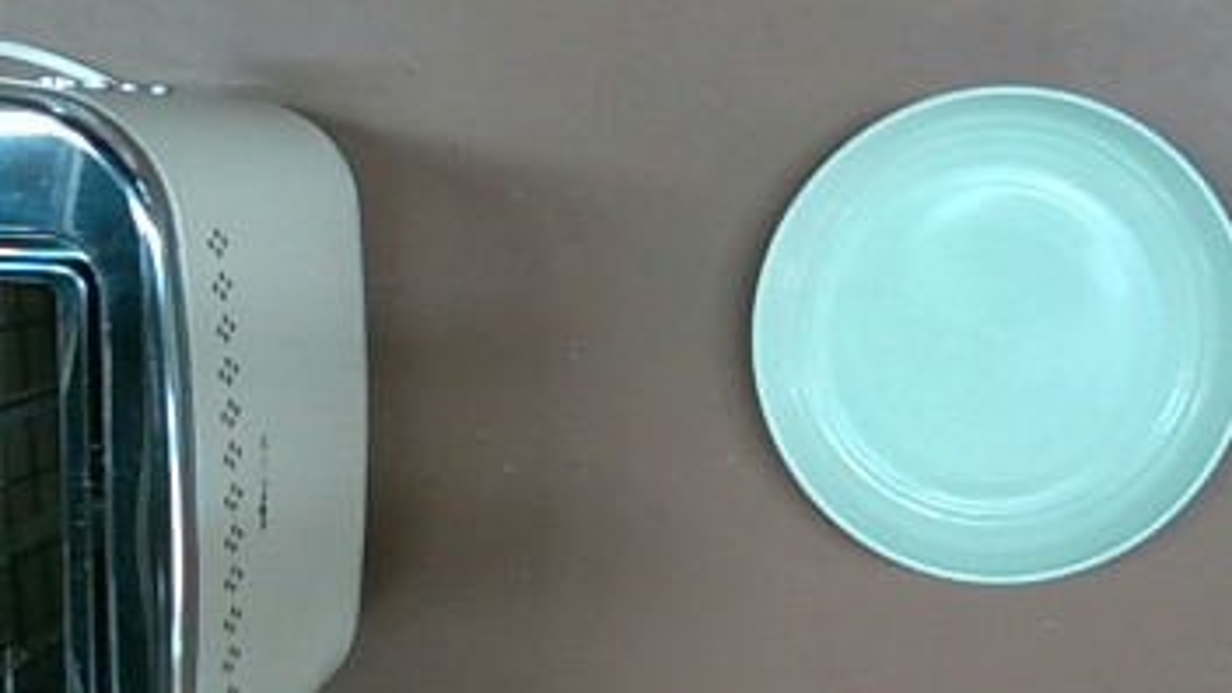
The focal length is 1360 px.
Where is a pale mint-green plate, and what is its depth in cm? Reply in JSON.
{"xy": [1002, 337], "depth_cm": 55.2}
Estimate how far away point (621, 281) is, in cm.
56.0
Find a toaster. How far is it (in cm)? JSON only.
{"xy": [243, 453], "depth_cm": 42.3}
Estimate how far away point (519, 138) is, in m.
0.554
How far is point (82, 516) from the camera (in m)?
0.387
